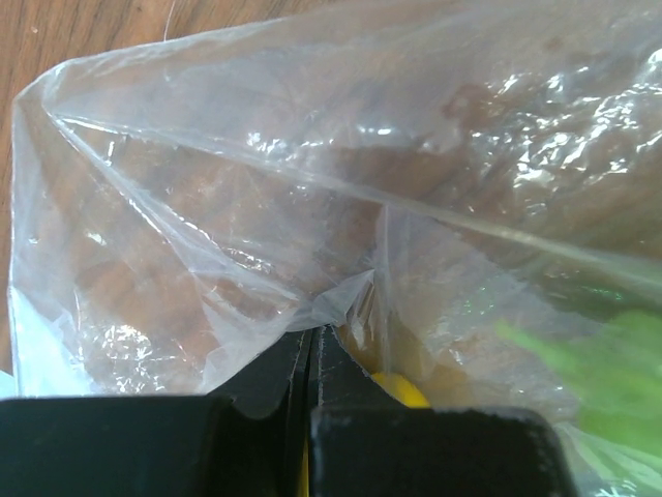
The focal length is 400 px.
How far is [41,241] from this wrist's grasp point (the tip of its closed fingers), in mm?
115

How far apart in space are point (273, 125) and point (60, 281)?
13.7 cm

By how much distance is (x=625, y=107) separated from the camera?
7.4 cm

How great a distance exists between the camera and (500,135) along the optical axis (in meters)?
0.08

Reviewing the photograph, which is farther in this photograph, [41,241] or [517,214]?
[41,241]

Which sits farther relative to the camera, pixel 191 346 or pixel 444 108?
pixel 191 346

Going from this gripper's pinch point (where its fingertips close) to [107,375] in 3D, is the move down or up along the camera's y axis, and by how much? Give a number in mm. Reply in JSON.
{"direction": "down", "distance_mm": 31}

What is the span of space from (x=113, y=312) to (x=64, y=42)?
0.11 meters

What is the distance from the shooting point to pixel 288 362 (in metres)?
0.09

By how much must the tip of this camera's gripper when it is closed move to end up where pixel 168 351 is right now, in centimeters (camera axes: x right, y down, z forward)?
(-6.1, 1.6, 1.4)

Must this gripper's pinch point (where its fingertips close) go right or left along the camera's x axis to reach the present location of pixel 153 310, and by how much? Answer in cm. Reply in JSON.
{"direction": "left", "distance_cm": 6.4}

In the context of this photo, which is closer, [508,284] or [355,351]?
[508,284]

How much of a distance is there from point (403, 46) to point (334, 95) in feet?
0.06

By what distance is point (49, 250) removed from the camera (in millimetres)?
163

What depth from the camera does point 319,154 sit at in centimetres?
9.6

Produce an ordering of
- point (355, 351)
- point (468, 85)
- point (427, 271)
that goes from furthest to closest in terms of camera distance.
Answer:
point (355, 351), point (427, 271), point (468, 85)

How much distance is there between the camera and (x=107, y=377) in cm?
18.1

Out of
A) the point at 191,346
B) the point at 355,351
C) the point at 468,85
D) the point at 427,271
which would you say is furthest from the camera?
the point at 191,346

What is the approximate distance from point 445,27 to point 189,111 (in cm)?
6.4

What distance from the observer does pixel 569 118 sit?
76 millimetres

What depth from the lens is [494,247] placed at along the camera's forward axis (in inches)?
3.62

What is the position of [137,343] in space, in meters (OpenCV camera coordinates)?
(-0.085, 0.039, 0.169)

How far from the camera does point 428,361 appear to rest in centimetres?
11.2

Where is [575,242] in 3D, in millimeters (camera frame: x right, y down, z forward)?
(50, -2, 84)

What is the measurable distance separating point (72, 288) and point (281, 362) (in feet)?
0.43

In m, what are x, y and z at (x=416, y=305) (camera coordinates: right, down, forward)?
(0.021, 0.014, 0.108)

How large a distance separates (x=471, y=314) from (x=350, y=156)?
0.05 m
